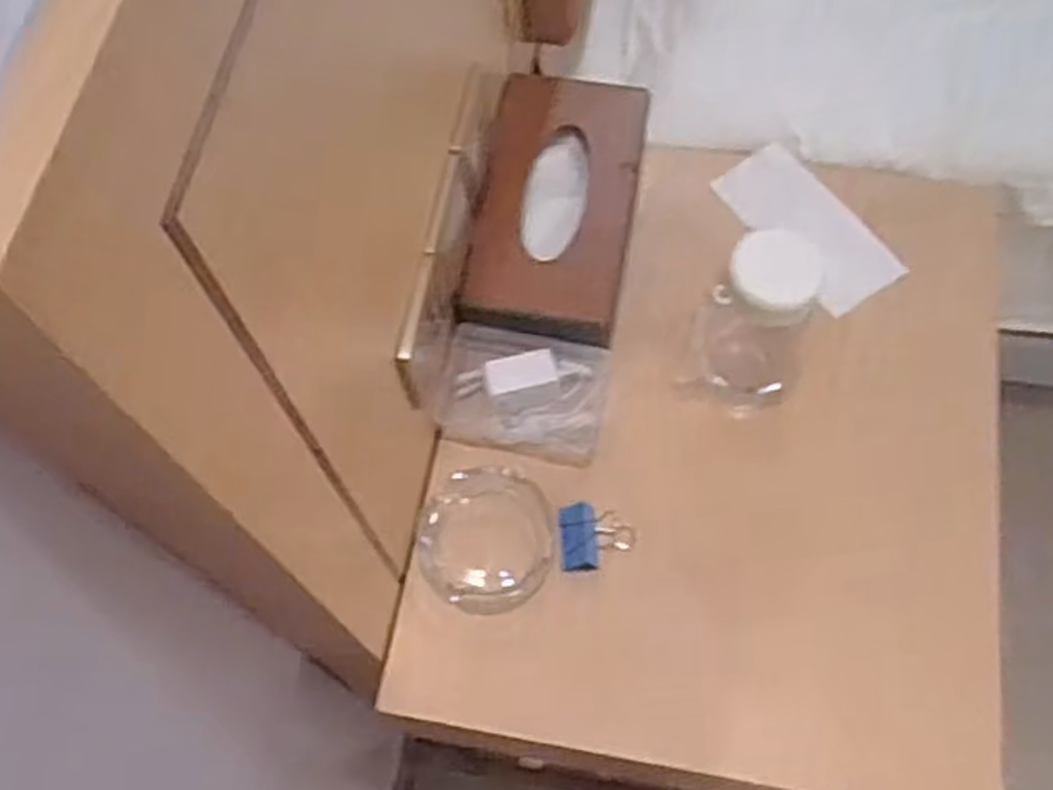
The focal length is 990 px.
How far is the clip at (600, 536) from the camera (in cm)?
75.4
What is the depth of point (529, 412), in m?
0.769
